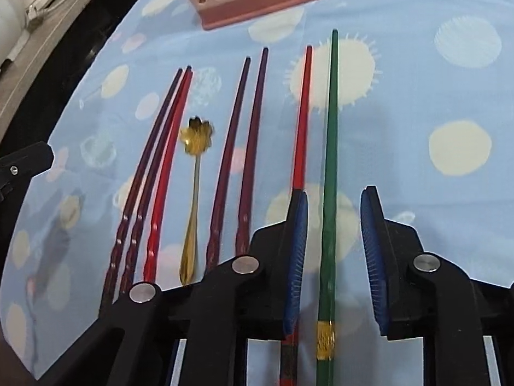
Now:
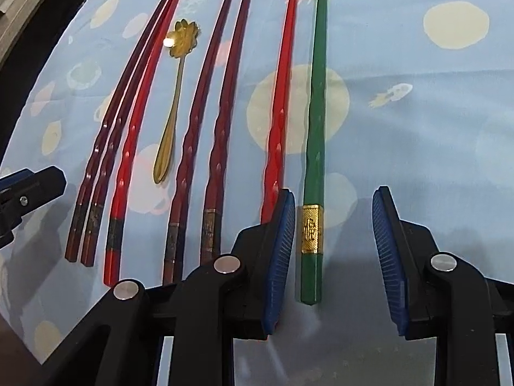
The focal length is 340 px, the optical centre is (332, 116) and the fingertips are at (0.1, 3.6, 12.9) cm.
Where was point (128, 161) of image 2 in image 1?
[152, 260]
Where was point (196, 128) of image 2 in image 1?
[216, 241]
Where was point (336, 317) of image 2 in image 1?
out of view
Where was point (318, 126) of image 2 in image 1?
[330, 253]
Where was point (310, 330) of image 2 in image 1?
out of view
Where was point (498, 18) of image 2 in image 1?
[501, 140]
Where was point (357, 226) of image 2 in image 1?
[364, 337]
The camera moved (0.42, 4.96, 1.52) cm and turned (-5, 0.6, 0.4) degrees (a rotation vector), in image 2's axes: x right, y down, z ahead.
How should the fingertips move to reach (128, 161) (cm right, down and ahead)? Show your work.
In image 1: (152, 260)
Lens distortion: too large to triangulate
Estimated depth ≈ 17.8 cm
Right of the camera ≈ -12.4 cm
Down from the camera ≈ 2.7 cm
Offset = (right, down, depth) - fingertips = (-12.4, 2.7, 17.8) - (0.1, 3.6, 12.9) = (-12.5, -0.9, 4.9) cm
Is that point where the fingertips would close? no
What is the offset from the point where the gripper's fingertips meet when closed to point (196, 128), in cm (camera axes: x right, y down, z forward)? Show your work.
In image 1: (216, 241)
Lens distortion: too large to triangulate
Estimated depth ≈ 17.4 cm
Right of the camera ≈ -7.4 cm
Down from the camera ≈ 0.7 cm
Offset = (right, down, depth) - fingertips = (-7.4, 0.7, 17.4) - (0.1, 3.6, 12.9) = (-7.5, -2.9, 4.5) cm
Is that point where the fingertips would close? no
